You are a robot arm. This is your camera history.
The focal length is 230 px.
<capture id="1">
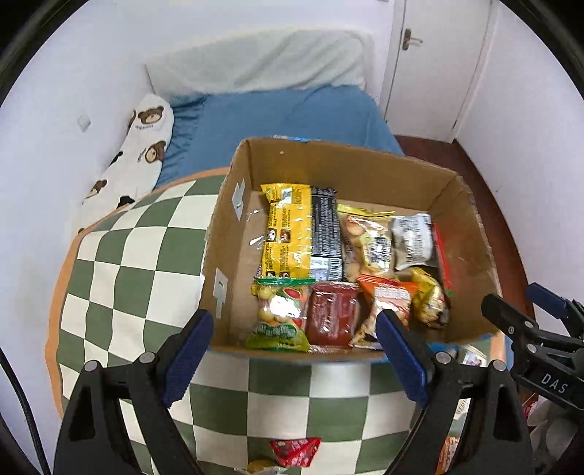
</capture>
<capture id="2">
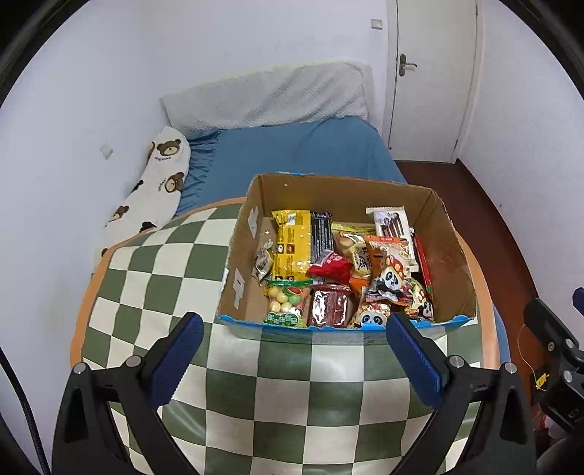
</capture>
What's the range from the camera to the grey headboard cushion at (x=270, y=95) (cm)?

131.1 cm

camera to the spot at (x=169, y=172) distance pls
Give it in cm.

111.2 cm

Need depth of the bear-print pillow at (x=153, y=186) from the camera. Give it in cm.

104.6 cm

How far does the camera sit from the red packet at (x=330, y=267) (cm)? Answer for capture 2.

31.5 cm

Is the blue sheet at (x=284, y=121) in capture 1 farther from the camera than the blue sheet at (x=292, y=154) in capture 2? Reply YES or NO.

NO

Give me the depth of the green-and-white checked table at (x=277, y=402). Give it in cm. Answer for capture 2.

27.1 cm

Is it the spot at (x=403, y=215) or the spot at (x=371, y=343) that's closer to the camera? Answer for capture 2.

The spot at (x=371, y=343)

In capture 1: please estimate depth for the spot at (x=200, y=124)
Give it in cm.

106.2 cm

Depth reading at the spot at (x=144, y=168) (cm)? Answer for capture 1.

86.3 cm

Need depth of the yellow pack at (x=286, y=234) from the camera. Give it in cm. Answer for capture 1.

28.1 cm

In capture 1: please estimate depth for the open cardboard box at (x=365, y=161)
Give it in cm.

28.2 cm

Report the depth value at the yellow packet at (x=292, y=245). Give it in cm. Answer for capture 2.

36.0 cm

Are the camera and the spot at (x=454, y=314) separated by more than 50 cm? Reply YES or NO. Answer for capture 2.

NO

